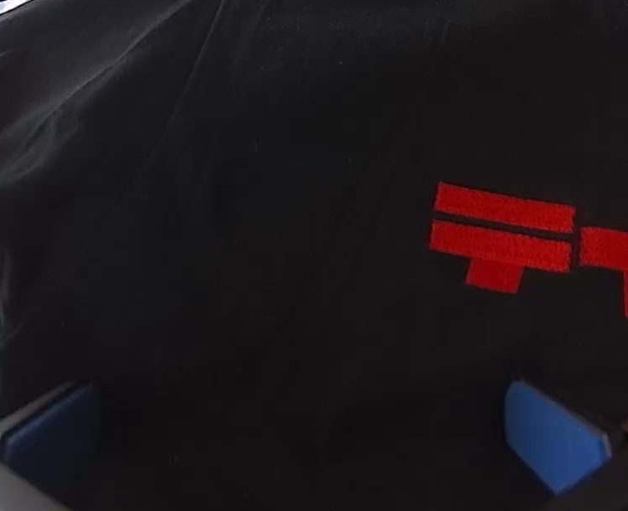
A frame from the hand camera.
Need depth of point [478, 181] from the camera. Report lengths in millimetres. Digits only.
180

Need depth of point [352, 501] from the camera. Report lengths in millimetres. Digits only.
142

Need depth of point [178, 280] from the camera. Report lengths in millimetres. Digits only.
166

